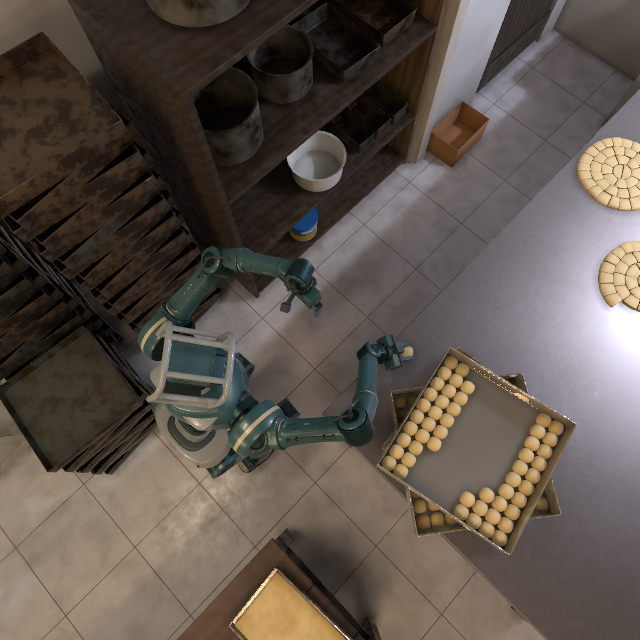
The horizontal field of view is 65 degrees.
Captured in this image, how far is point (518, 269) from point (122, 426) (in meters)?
1.736

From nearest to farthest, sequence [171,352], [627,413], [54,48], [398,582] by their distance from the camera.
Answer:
[171,352]
[54,48]
[627,413]
[398,582]

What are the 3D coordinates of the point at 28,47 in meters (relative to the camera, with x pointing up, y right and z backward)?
(0.818, -0.875, -1.499)

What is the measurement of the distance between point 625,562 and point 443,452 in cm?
66.1

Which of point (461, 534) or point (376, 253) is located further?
point (376, 253)

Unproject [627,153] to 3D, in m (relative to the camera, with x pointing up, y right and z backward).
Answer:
(0.663, 1.224, -1.989)

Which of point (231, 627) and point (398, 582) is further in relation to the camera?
point (398, 582)

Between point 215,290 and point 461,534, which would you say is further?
point 215,290

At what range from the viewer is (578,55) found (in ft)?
10.701

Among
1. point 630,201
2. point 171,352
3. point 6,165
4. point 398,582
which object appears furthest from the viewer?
point 398,582

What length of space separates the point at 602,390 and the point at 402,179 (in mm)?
1730

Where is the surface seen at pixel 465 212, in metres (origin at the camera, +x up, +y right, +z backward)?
(0.624, 0.844, -2.900)

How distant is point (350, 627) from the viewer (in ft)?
5.265

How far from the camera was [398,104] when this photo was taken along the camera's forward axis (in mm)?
2591

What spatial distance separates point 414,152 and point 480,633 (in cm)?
248.3

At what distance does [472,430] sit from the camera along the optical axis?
60.73 inches

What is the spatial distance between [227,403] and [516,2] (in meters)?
2.586

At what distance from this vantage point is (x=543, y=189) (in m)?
1.965

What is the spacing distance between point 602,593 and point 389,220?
2017mm

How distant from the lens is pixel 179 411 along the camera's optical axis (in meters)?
1.431

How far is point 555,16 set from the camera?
3198 millimetres

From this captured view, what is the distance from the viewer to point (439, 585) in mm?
2283

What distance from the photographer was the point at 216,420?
144.7 cm
